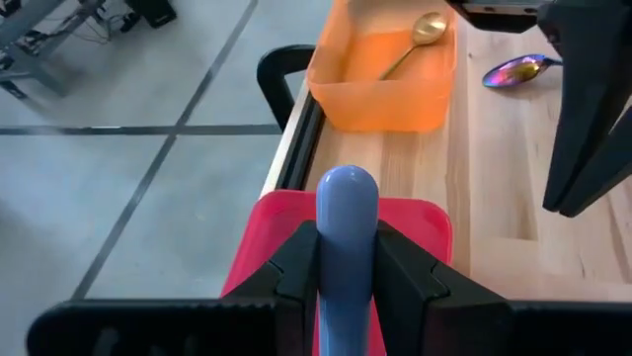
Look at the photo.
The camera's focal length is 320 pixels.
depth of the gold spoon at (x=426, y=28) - 35.6 centimeters
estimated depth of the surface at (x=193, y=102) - 211.8 centimeters
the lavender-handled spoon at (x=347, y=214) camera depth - 8.7 centimeters
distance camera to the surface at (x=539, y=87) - 29.2 centimeters
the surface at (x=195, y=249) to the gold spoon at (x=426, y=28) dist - 132.8 centimeters
